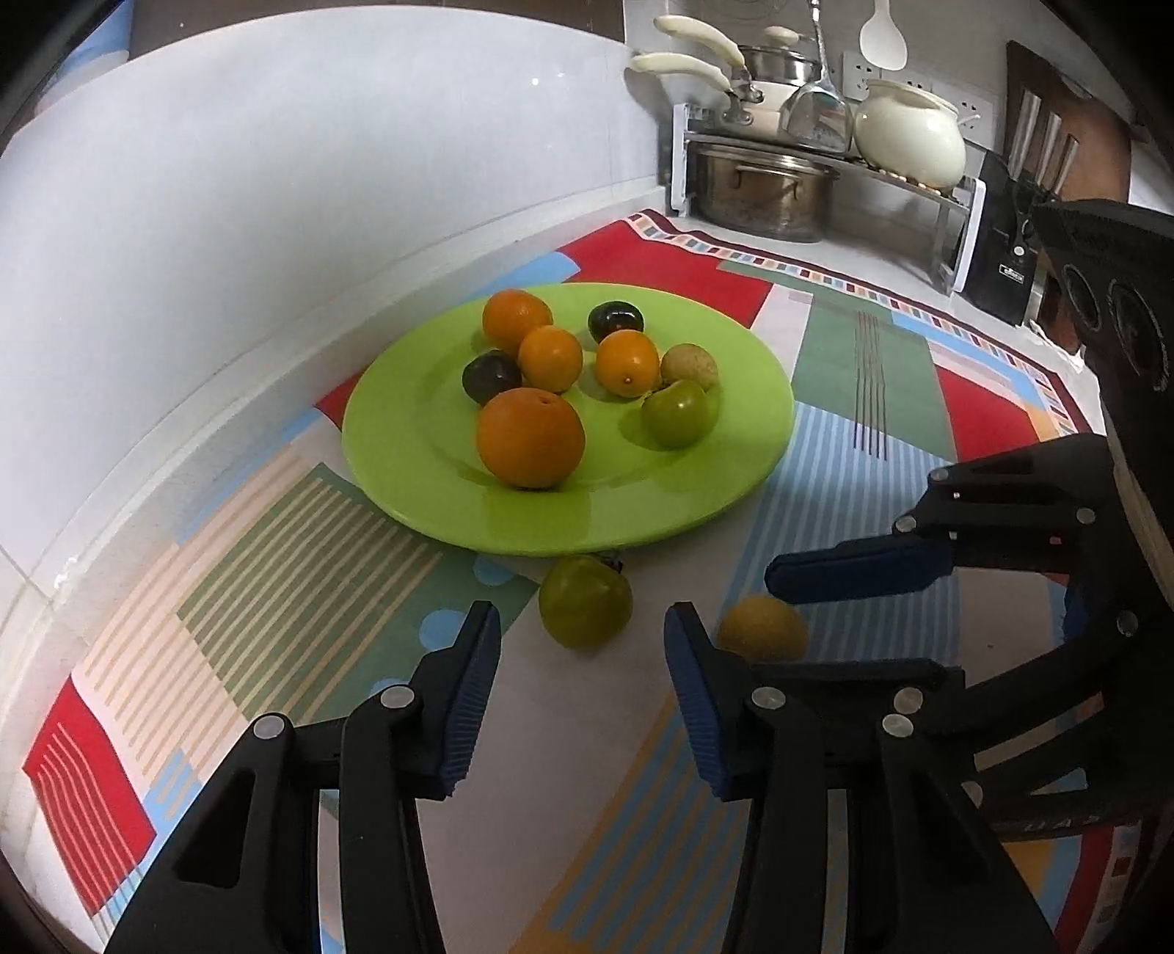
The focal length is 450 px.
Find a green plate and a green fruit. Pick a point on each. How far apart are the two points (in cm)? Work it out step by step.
Green plate: at (409, 425), depth: about 19.7 cm
Green fruit: at (585, 597), depth: about 12.6 cm
Difference across the image: about 10.1 cm
Depth difference = 19.7 - 12.6 = 7.1 cm
Straight-line distance = sqrt(difference across the image^2 + depth difference^2) = sqrt(10.1^2 + 7.1^2) = 12.3 cm
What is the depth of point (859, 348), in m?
0.266
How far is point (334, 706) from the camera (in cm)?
12.2
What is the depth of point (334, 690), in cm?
12.6
